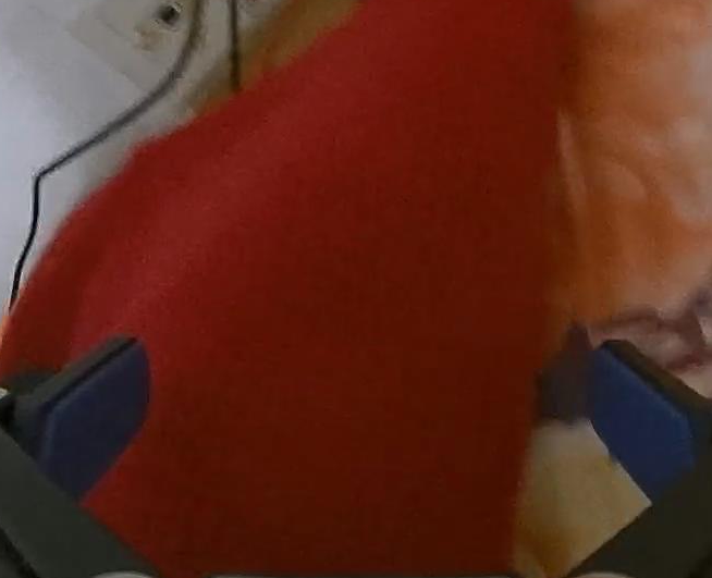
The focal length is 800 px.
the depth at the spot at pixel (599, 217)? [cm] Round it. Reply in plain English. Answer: Seen from the camera, the spot at pixel (599, 217) lies at a depth of 23cm.
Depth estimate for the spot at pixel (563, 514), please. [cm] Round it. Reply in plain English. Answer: The distance between the lens and the spot at pixel (563, 514) is 20cm.
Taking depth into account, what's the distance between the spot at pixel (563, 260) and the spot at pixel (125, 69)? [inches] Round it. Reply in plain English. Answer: Measured point to point, the spot at pixel (563, 260) and the spot at pixel (125, 69) are 13in apart.
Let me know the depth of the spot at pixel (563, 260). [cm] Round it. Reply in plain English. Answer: Relative to the camera, the spot at pixel (563, 260) sits at a depth of 23cm.
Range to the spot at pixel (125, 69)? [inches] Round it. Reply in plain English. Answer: The spot at pixel (125, 69) lies at roughly 18in from the camera.
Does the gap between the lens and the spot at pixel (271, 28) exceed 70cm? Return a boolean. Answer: false
